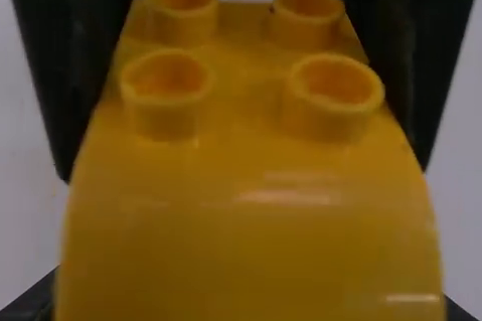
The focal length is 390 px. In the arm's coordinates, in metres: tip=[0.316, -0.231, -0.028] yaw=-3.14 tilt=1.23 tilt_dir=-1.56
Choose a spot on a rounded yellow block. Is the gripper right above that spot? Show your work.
Rounded yellow block: at (247, 268)
Where the gripper would land: (226, 262)
Error right in the image ≈ 0.004 m
Error up in the image ≈ -0.027 m
Image right, in the arm's axes = (cos(yaw), sin(yaw)) = (cos(-3.14), sin(-3.14)) = (-1.000, -0.002)
Image up, in the arm's axes = (-sin(yaw), cos(yaw)) = (0.002, -1.000)
Move = error right × image right + error up × image up = 0.004 × (-1.000, -0.002) + (-0.027) × (0.002, -1.000) = (-0.004, 0.027) m
Goal = tip + move = (0.316, -0.231) + (-0.004, 0.027) = (0.312, -0.204) m
Length of the move = √((-0.004)² + 0.027²) = 0.027 m
Lined up (within 0.02 m)? 0.027 ≥ 0.02, so no
